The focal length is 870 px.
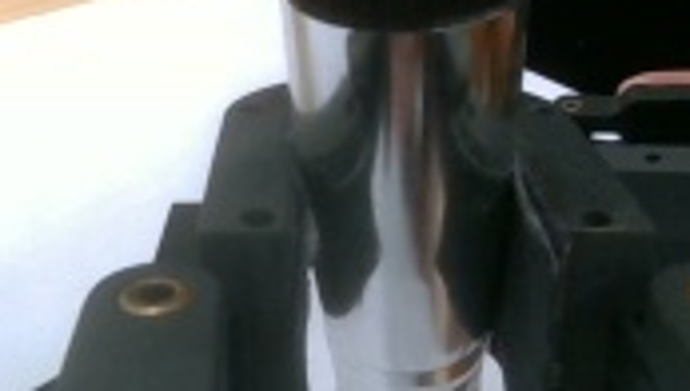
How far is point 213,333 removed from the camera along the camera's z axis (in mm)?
67

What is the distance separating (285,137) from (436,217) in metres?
0.020

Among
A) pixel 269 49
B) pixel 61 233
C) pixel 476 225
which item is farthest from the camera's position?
pixel 269 49

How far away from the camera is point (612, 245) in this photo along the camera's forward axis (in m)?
0.075

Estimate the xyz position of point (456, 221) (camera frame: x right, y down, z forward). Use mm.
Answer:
(11, 2, 86)

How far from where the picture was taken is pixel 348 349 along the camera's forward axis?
0.098m

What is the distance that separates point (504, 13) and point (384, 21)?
0.44 inches

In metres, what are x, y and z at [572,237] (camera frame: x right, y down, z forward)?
(0.019, 0.003, 0.075)

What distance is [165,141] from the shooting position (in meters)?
0.389

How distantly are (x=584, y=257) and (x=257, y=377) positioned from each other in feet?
0.100

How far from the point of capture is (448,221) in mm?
85

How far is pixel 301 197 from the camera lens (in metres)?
0.085

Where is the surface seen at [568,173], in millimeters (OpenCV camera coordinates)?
(22, -2, 86)

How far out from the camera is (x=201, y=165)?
38.2 cm

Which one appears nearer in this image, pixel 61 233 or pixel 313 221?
pixel 313 221

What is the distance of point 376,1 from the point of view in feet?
0.235

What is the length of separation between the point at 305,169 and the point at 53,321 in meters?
0.228

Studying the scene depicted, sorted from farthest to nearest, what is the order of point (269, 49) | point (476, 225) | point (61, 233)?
point (269, 49)
point (61, 233)
point (476, 225)

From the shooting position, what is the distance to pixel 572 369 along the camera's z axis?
0.261 ft

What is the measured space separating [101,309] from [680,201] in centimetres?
15.8

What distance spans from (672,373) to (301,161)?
0.039 metres

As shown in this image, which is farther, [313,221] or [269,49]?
[269,49]
